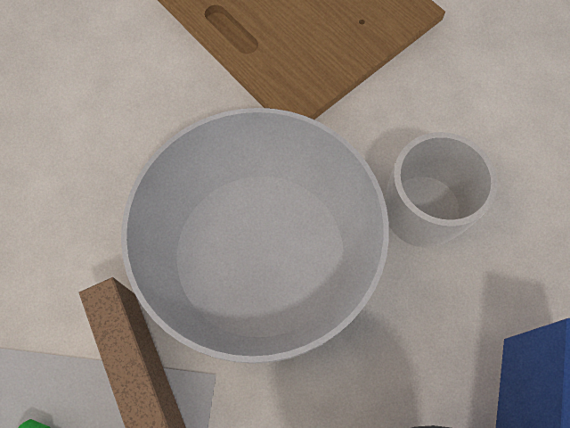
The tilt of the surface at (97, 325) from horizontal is 0°.
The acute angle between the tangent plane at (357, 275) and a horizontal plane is 67°.
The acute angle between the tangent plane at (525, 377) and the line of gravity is 0°.
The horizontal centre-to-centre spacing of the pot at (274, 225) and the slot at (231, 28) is 15.0 cm.
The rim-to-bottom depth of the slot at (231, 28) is 0.7 cm.
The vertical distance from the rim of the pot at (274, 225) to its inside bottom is 4.8 cm.
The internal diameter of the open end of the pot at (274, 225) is 12.1 cm.
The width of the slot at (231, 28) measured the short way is 1.4 cm.
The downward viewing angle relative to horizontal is 70°.
